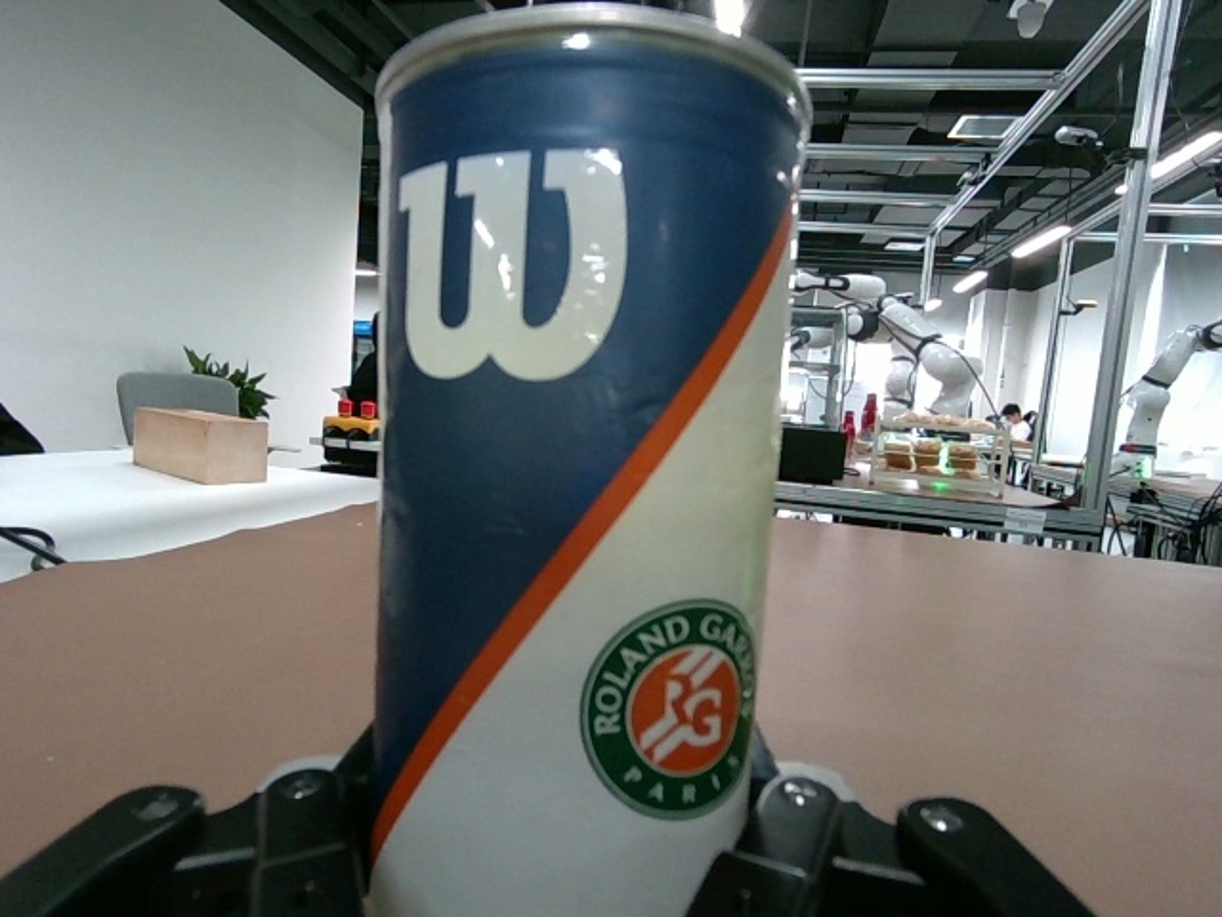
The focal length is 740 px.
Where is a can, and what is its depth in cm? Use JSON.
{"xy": [592, 163], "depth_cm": 9.2}
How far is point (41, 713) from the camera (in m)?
0.330
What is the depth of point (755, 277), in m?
0.101
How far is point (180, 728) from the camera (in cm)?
32.7
